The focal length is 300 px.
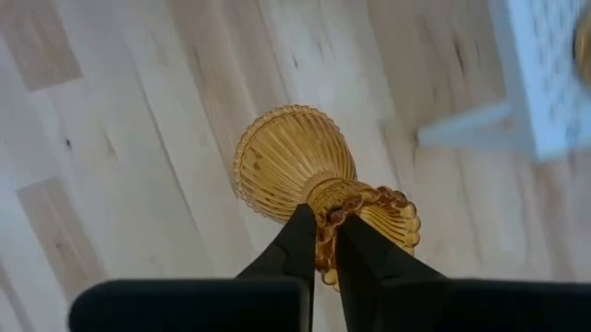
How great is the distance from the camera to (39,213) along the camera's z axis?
23.9 centimetres

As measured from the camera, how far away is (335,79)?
10.53 inches

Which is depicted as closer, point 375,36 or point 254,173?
point 254,173

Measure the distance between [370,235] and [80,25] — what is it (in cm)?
29.7

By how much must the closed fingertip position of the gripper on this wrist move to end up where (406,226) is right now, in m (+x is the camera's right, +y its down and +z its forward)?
(0.032, 0.004, 0.005)

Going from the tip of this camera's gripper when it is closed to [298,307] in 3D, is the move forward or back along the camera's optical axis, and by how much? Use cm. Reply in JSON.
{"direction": "back", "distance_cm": 7.2}

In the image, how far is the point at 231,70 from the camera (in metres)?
0.262

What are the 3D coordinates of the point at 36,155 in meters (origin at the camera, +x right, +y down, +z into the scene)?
(-0.208, -0.010, 0.240)

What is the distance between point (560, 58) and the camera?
16.4 centimetres

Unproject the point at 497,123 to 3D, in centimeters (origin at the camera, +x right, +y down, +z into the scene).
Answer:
(17.9, -4.0, 26.7)

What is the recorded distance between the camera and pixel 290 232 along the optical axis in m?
0.081

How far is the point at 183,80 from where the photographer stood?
0.848 feet

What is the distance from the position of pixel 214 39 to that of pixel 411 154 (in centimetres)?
20.2

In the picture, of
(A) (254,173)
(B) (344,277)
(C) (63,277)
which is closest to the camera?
(B) (344,277)

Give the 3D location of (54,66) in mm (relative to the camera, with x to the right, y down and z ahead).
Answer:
(-200, -84, 248)

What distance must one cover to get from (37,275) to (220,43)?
0.793 ft

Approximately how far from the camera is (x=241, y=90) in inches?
10.21

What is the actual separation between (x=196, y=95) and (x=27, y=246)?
181 millimetres

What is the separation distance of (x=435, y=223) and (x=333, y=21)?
206mm

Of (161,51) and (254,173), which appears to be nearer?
(254,173)

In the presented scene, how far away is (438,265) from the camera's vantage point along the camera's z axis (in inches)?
10.96

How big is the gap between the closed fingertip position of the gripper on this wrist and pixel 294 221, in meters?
0.022

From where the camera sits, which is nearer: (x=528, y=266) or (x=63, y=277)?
(x=63, y=277)

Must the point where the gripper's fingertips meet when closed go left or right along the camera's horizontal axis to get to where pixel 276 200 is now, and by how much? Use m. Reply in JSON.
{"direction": "left", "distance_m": 0.019}

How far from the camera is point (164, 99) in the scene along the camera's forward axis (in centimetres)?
25.4

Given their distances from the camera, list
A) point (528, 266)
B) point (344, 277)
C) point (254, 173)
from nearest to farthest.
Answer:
point (344, 277)
point (254, 173)
point (528, 266)

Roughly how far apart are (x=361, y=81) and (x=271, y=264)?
0.772 ft
